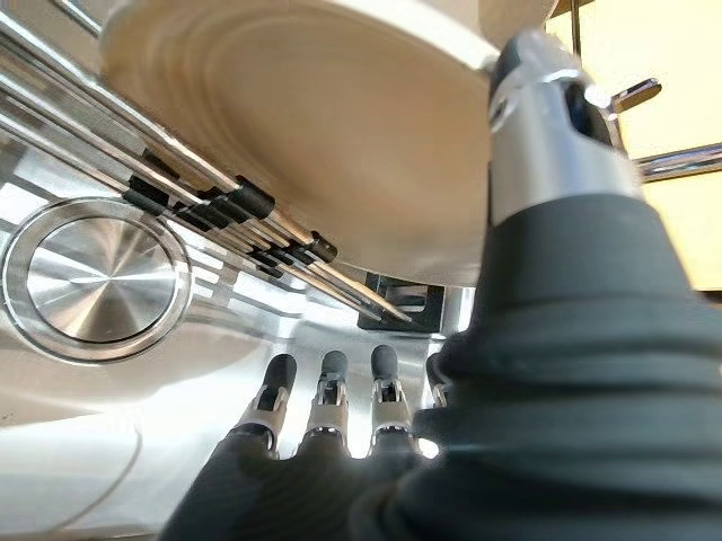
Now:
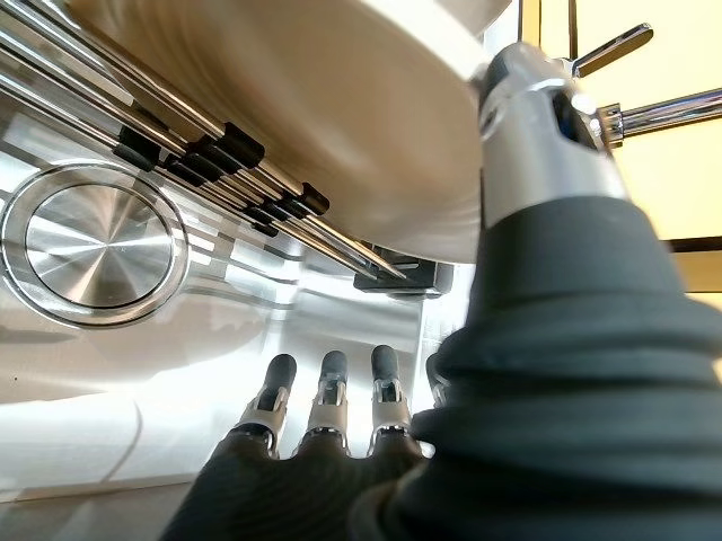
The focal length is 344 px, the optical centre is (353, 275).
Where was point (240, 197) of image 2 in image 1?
[247, 242]
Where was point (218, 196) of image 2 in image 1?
[224, 240]
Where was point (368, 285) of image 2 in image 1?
[372, 326]
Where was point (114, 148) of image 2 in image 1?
[123, 193]
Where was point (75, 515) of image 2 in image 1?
out of view
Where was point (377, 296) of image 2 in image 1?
[380, 336]
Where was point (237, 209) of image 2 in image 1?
[243, 251]
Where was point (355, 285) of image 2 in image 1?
[359, 325]
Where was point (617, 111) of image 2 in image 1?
hidden
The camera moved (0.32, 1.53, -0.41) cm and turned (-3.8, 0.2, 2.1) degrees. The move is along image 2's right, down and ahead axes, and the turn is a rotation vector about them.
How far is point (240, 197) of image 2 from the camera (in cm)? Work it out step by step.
Match in image 1: (247, 242)
Lens distortion: small
With the camera's turn undone = (247, 242) rotated by (3.8, -0.2, -2.1) degrees = (243, 223)
Shift in y = 223 - 197 = 26 px
Pixels from centre = 223 - 275 = -52 px
Depth = (focal length · move down - pixels from centre · move ahead) / shift = (344 · 1.53 - (-52) · (-0.41)) / 26 = (526.32 - 21.32) / 26 = 505 / 26 = 19.4 cm
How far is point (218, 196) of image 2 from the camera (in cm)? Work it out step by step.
Match in image 1: (224, 240)
Lens distortion: small
With the camera's turn undone = (224, 240) rotated by (3.8, -0.2, -2.1) degrees = (220, 222)
Shift in y = 222 - 196 = 26 px
Pixels from centre = 222 - 275 = -53 px
Depth = (focal length · move down - pixels from centre · move ahead) / shift = (344 · 1.53 - (-53) · (-0.41)) / 26 = (526.32 - 21.73) / 26 = 504.59 / 26 = 19.4 cm
